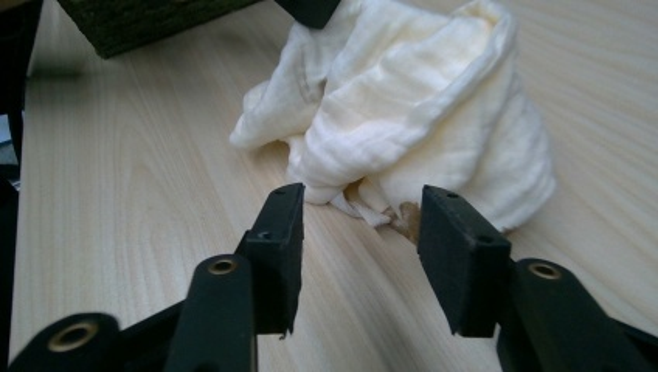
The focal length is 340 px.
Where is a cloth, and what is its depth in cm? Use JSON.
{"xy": [419, 117], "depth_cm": 13.3}
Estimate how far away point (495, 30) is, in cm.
13.5
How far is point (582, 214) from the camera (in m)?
0.15
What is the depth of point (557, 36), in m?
0.23
